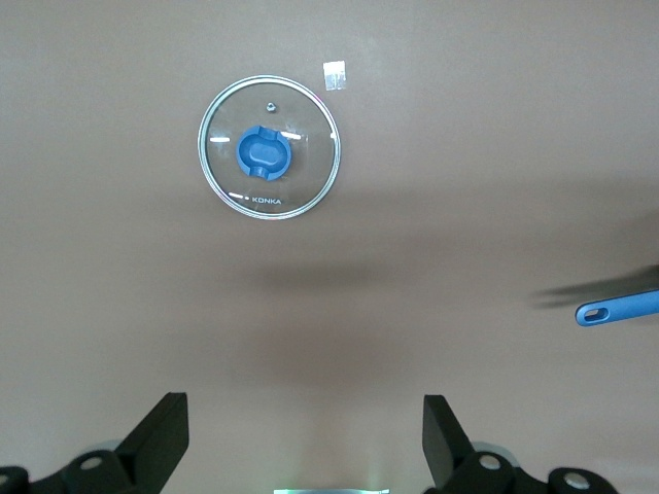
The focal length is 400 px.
The way the lid must go, vertically in the frame, to land at the handle is down.
To be in the horizontal centre of the wrist-camera image, the handle would need to be nudged to the left.
In the photo, the lid appears, relative to the handle, more to the left.
